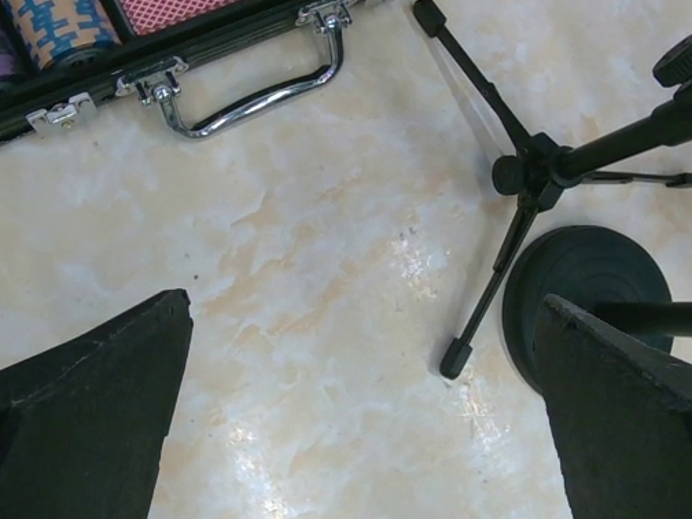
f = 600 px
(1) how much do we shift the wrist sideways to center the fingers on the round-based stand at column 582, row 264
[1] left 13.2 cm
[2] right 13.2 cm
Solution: 2
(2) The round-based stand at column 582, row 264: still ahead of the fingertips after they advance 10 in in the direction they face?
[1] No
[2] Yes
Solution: 1
